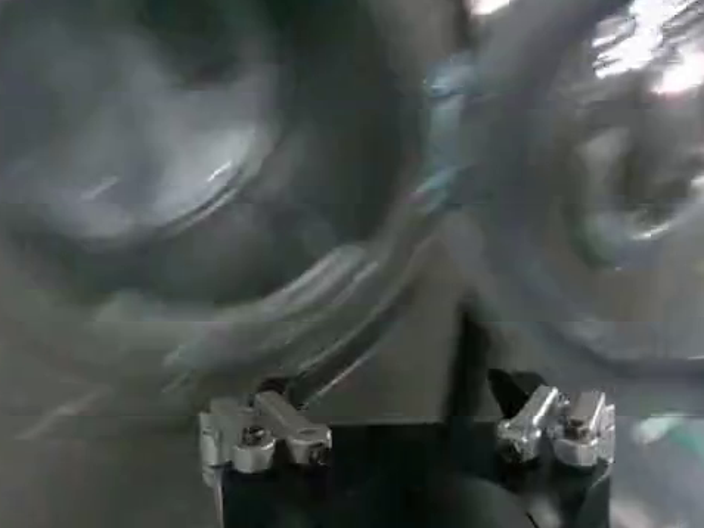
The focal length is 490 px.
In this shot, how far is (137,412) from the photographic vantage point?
471 mm

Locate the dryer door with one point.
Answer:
(675, 213)

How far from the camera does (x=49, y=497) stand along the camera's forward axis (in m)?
0.44

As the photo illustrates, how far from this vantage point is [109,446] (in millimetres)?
459

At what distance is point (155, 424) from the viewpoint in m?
0.48

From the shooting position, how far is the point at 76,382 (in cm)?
43.9

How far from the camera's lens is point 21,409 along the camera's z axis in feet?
1.35

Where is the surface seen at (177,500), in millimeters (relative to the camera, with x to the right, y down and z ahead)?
(-176, 241, 502)

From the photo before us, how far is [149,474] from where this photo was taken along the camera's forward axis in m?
0.48

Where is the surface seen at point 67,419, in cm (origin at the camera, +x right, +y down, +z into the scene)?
(-24.8, 13.6, 43.7)

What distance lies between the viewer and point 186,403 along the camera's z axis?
49.3cm
